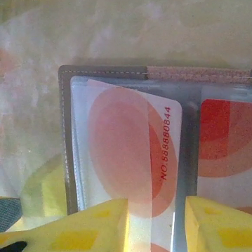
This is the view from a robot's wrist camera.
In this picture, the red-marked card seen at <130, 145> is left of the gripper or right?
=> Left
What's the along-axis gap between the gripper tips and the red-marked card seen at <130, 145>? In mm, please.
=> 27mm
